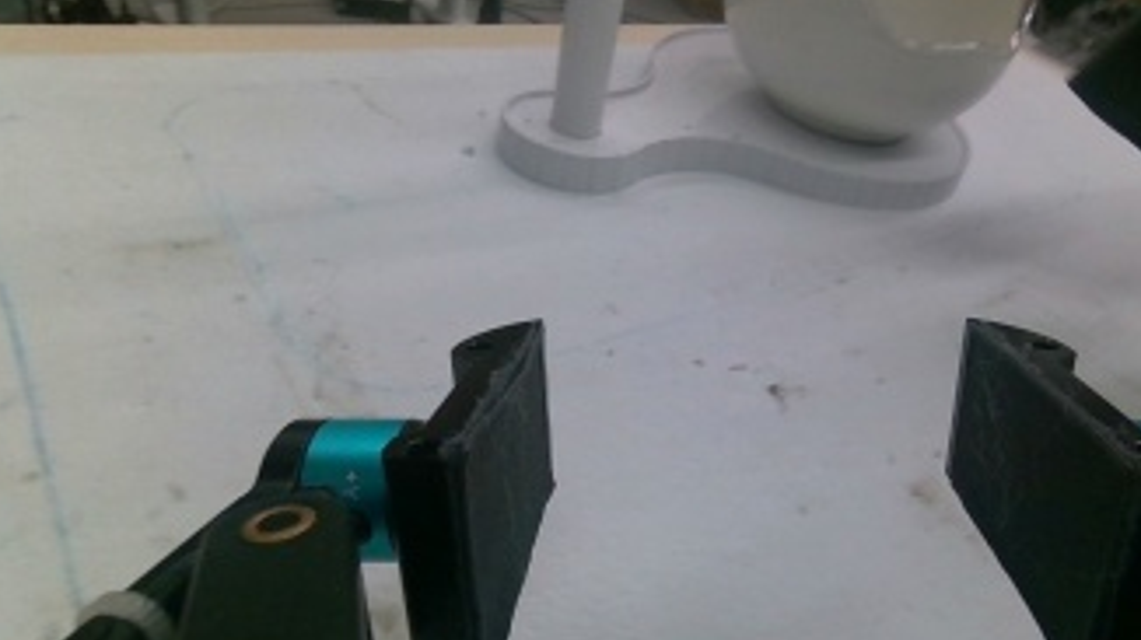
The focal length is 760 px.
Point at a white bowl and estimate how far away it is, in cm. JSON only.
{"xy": [873, 29], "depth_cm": 29.9}
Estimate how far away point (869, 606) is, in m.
0.183
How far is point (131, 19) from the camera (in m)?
1.525
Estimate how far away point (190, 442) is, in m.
0.171
